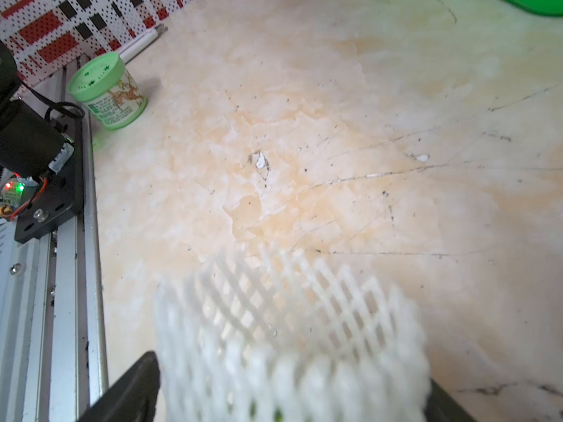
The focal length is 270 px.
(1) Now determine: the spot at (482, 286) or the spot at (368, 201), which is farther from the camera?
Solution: the spot at (368, 201)
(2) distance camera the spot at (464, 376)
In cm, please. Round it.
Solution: about 12 centimeters
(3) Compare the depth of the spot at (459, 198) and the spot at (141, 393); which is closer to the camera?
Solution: the spot at (141, 393)
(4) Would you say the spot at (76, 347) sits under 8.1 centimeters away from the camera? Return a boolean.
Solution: false
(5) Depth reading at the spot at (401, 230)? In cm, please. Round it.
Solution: about 17 centimeters
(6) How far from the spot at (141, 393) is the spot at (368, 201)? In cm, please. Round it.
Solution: about 15 centimeters
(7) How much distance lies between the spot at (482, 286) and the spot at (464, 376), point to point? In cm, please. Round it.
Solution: about 4 centimeters
